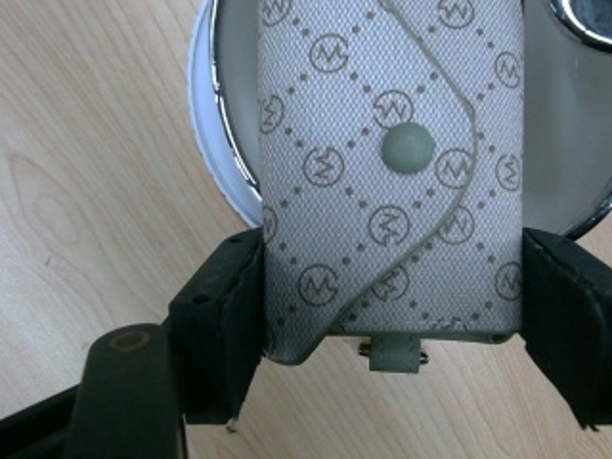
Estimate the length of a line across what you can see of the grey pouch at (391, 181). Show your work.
Real size ≈ 5.4 cm
Edge pixels: (261, 181), (521, 181)
Apparent size = 521 − 261 = 260 px
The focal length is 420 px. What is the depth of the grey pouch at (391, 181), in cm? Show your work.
Distance from the camera = focal length × real size / apparent size = 420 × 5.4 / 260 = 8.7 cm
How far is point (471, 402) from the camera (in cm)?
23.1
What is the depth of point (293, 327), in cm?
8.7
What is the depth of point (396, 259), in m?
0.085
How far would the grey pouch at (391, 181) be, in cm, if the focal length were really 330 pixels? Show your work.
Distance from the camera = focal length × real size / apparent size = 330 × 5.4 / 260 = 6.9 cm
